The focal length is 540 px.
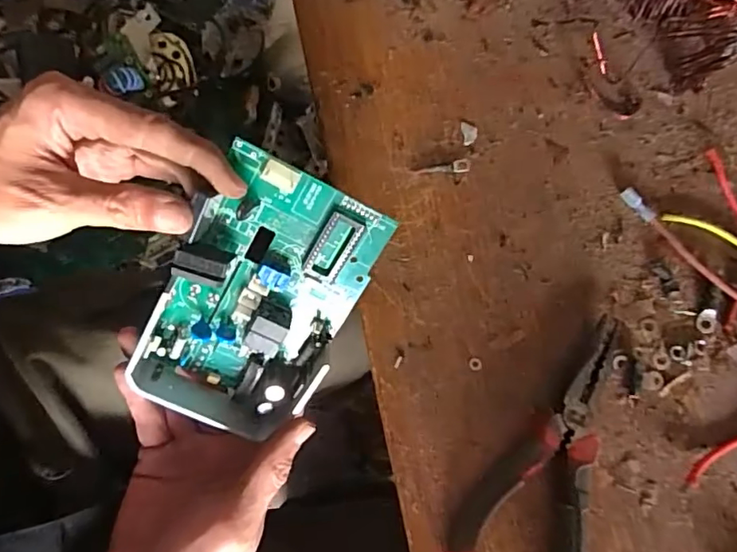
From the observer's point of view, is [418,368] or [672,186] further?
[672,186]

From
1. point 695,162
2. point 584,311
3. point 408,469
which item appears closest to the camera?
point 408,469

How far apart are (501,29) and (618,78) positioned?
0.081 meters

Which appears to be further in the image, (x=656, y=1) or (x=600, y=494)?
(x=656, y=1)

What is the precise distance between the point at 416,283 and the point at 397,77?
13.8cm

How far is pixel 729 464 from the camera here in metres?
0.299

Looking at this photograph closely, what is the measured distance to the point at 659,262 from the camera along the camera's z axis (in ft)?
1.065

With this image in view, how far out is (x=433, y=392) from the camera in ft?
0.978

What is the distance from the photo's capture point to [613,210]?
1.093 ft

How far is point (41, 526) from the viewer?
13.92 inches

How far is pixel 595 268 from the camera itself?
32.3cm

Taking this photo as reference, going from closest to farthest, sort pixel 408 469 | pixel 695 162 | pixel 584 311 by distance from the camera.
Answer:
pixel 408 469, pixel 584 311, pixel 695 162

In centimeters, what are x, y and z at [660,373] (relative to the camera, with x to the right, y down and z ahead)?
(15.9, 5.4, 30.8)

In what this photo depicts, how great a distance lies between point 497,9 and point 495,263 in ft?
0.581

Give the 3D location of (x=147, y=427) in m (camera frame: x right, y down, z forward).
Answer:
(-0.127, 0.086, 0.300)

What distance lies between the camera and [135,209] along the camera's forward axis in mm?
228

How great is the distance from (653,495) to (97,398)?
0.376 meters

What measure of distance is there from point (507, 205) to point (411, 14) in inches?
5.76

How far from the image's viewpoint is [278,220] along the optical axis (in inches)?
10.21

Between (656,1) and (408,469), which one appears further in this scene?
(656,1)

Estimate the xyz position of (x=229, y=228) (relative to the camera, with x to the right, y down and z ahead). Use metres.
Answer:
(-0.069, -0.023, 0.260)

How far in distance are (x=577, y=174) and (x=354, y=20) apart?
0.576 feet

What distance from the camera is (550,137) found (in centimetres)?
34.7
